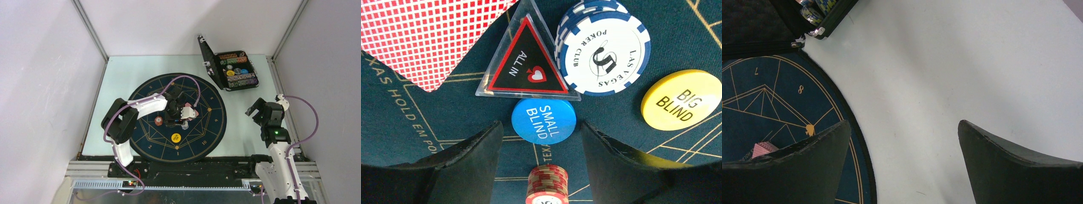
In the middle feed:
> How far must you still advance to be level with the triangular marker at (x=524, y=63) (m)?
Approximately 0.007 m.
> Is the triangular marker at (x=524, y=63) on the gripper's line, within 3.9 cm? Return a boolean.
false
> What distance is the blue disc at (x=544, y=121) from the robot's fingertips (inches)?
Estimated at 0.4 in.
